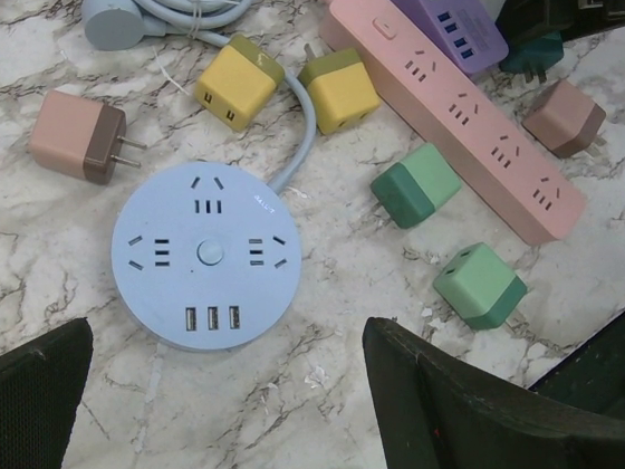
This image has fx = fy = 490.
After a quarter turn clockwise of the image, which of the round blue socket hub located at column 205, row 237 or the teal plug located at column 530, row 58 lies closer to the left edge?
the round blue socket hub
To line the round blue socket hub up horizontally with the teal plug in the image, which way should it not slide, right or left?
left
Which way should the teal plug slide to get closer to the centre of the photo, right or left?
left
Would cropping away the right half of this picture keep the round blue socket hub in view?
yes
